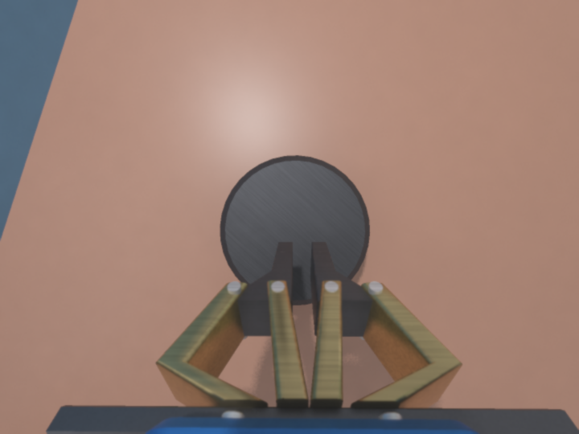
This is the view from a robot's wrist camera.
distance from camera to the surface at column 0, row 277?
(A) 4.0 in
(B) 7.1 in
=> B
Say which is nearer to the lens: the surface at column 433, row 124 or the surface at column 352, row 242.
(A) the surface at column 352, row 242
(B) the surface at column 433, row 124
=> A
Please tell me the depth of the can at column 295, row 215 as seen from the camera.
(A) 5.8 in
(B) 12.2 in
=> A
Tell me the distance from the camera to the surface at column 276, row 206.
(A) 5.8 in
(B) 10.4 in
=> A
